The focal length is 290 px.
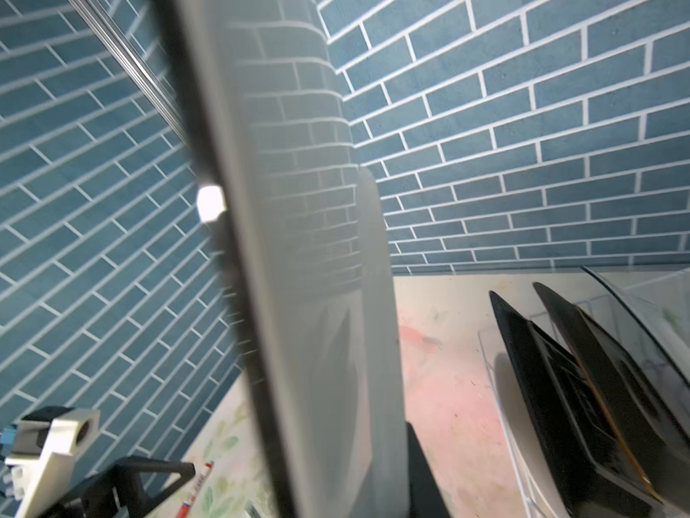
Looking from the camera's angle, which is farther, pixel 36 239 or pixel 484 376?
pixel 36 239

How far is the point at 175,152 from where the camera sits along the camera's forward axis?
2.721 ft

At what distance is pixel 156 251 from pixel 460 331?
745 mm

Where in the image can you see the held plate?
(312, 269)

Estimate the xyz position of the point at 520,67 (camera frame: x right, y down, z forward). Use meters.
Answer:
(0.252, -0.255, 0.401)

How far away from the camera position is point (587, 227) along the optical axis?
486mm

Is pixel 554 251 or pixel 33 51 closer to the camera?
pixel 554 251

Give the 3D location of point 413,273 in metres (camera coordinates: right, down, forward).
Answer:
(0.197, 0.040, 0.799)

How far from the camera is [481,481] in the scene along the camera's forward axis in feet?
1.265

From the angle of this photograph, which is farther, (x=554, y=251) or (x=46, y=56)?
(x=46, y=56)

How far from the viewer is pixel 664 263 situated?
45.9cm

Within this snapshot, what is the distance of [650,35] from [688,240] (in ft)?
1.027

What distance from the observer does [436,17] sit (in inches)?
16.49

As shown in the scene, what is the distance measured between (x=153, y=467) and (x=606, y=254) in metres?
0.750

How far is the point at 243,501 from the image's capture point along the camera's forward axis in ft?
1.843

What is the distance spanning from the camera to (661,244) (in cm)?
44.1

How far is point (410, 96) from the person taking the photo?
0.505 meters

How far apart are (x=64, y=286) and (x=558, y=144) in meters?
0.951
